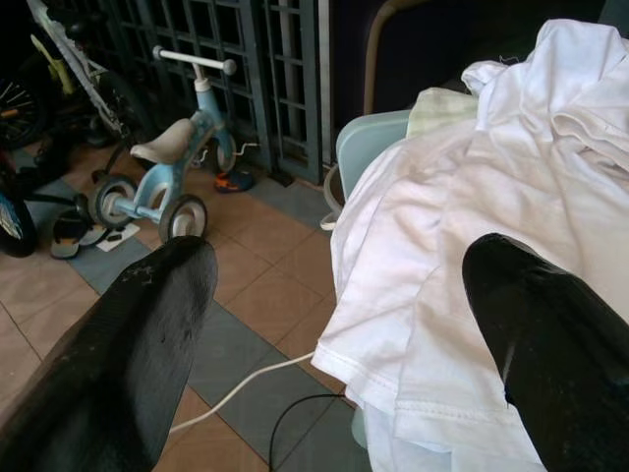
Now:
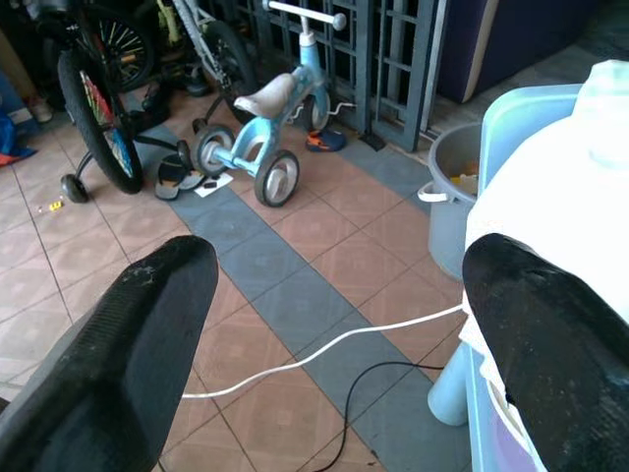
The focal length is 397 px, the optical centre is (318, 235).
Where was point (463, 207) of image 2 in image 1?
hidden
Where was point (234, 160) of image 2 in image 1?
[137, 210]
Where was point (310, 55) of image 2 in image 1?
[207, 100]
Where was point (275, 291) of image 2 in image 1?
hidden
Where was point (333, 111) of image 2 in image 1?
[239, 152]
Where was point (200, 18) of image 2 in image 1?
[92, 69]
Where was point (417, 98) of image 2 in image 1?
[315, 134]
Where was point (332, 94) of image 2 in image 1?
[236, 136]
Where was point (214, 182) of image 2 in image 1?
[119, 234]
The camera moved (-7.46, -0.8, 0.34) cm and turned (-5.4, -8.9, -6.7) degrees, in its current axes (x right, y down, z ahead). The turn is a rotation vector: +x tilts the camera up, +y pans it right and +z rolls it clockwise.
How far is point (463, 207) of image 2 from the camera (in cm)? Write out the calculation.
Match in image 1: hidden, so can't triangulate
Depth ≈ 81.2 cm
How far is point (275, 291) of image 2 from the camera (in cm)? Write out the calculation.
Match in image 1: hidden, so can't triangulate
Depth ≈ 101.1 cm
